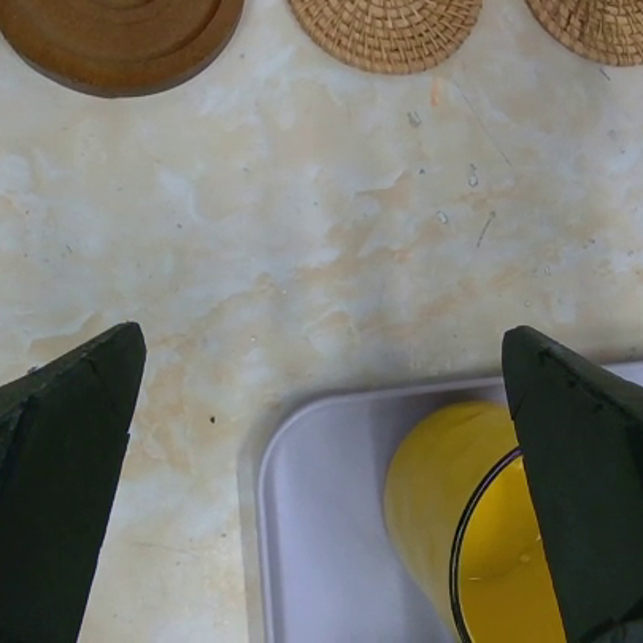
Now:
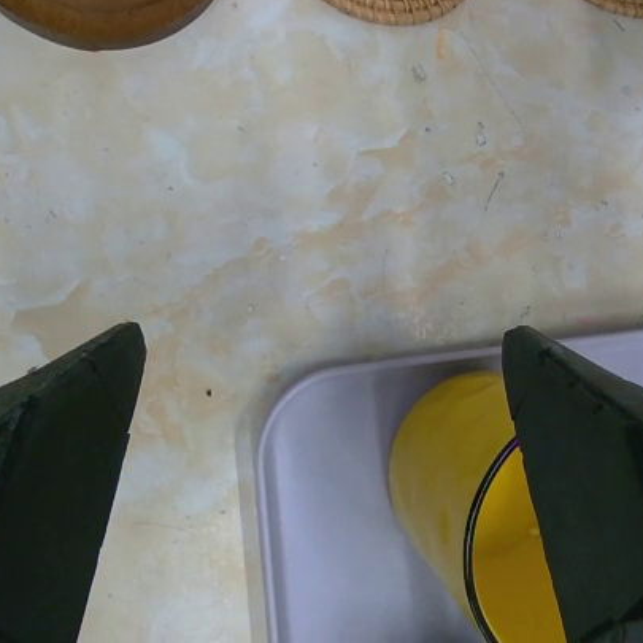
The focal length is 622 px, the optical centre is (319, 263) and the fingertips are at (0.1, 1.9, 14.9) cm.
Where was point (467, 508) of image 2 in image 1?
[453, 529]
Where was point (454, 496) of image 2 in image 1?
[443, 519]
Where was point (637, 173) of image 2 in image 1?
[623, 213]
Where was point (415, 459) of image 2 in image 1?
[407, 486]
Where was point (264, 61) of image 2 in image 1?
[268, 107]
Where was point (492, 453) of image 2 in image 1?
[479, 476]
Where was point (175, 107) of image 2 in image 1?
[185, 149]
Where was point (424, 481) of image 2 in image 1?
[415, 506]
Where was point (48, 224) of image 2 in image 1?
[64, 259]
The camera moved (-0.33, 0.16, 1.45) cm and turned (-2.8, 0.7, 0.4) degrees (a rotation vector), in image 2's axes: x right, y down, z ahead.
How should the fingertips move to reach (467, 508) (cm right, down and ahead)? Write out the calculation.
Match in image 1: (453, 529)
Lens distortion: small
Corrected for the turn = (453, 529) rotated by (2.8, -0.7, -0.4) degrees = (444, 492)
Shift in x = 444 − 467 = -23 px
Pixels from centre = 444 − 319 = 125 px
Depth = (focal length × move right − pixels from centre × move ahead) / shift = (622 × (-0.33) − 125 × 1.45) / (-23) = (-205.26 − 181.25) / (-23) = -386.51 / (-23) = 16.8 cm
Right of the camera = (x − centre x) × depth / focal length = (467 − 319) × 16.8 / 622 = 4.0 cm
Down from the camera = (y − centre y) × depth / focal length = (508 − 263) × 16.8 / 622 = 6.6 cm
Offset = (right, down, depth) − fingertips = (4.0, 6.6, 16.8) − (0.1, 1.9, 14.9) = (3.9, 4.7, 1.9) cm
Would the fingertips close on that exact spot? no
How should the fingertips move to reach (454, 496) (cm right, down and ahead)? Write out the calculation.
Match in image 1: (443, 519)
Lens distortion: small
Corrected for the turn = (443, 519) rotated by (2.8, -0.7, -0.4) degrees = (435, 483)
Shift in x = 435 − 454 = -19 px
Pixels from centre = 435 − 319 = 116 px
Depth = (focal length × move right − pixels from centre × move ahead) / shift = (622 × (-0.33) − 116 × 1.45) / (-19) = (-205.26 − 168.2) / (-19) = -373.46 / (-19) = 19.7 cm
Right of the camera = (x − centre x) × depth / focal length = (454 − 319) × 19.7 / 622 = 4.3 cm
Down from the camera = (y − centre y) × depth / focal length = (496 − 263) × 19.7 / 622 = 7.4 cm
Offset = (right, down, depth) − fingertips = (4.3, 7.4, 19.7) − (0.1, 1.9, 14.9) = (4.2, 5.5, 4.8) cm
Would the fingertips close on that exact spot? no
